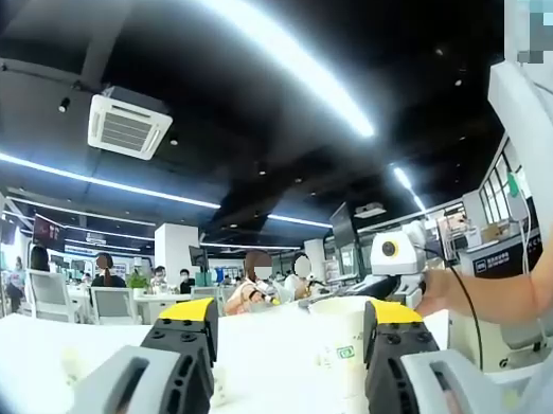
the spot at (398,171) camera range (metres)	4.07
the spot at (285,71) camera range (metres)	1.87
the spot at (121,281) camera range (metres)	1.80
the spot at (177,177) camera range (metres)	3.44
